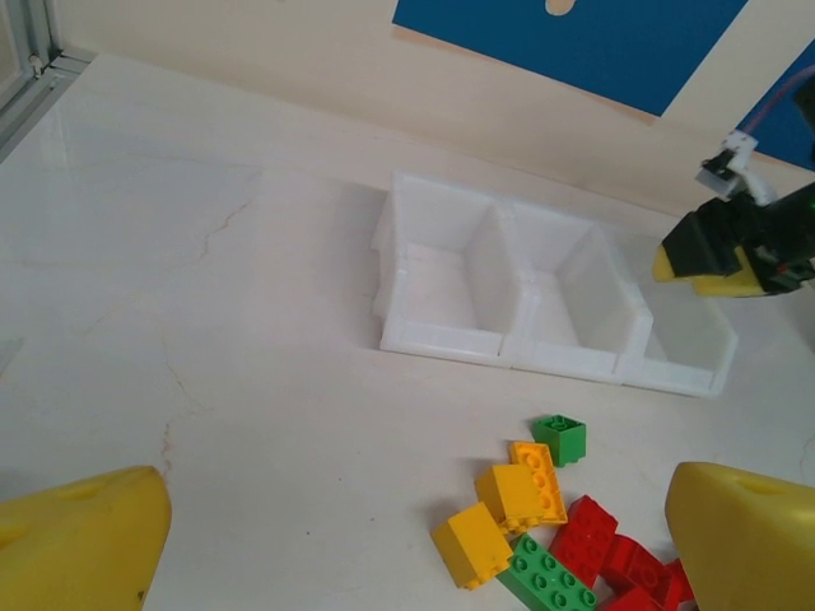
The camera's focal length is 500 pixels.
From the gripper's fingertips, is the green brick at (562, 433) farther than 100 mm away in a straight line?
Yes

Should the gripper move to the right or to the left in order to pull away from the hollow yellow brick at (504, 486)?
Left

